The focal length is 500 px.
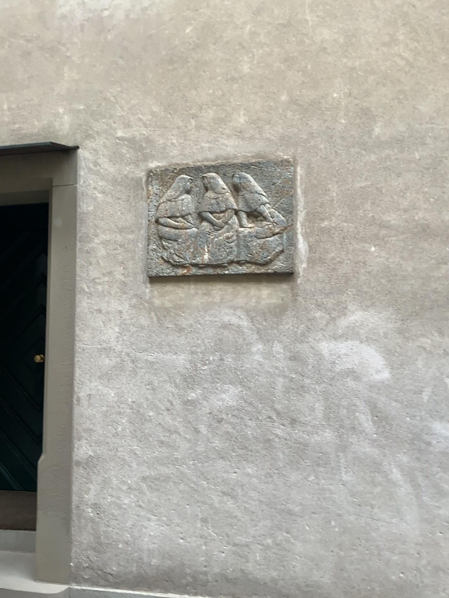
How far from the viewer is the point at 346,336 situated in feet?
7.91

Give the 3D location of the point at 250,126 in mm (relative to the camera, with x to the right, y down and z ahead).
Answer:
(140, -875, 2609)

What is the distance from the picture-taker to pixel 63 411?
265cm

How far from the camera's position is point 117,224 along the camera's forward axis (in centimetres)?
270

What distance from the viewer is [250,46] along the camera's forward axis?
265cm

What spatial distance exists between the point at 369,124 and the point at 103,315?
1696 millimetres

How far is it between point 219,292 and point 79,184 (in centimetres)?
101

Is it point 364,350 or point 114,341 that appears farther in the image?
point 114,341

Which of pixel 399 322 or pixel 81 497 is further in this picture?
pixel 81 497

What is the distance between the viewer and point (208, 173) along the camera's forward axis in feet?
8.54

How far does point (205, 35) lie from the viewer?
8.86 ft

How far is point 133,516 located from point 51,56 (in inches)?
103

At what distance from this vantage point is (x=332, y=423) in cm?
239

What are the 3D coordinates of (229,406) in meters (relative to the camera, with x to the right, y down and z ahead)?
(0.03, 0.57, 2.50)

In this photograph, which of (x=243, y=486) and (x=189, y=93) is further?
(x=189, y=93)

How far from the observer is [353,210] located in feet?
8.08

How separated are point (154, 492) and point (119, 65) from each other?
91.8 inches

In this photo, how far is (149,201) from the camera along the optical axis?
2.64m

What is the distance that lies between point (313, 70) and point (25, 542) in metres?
3.17

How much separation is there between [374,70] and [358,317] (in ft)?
4.11

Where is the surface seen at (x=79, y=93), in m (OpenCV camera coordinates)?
(-0.82, -1.14, 2.83)
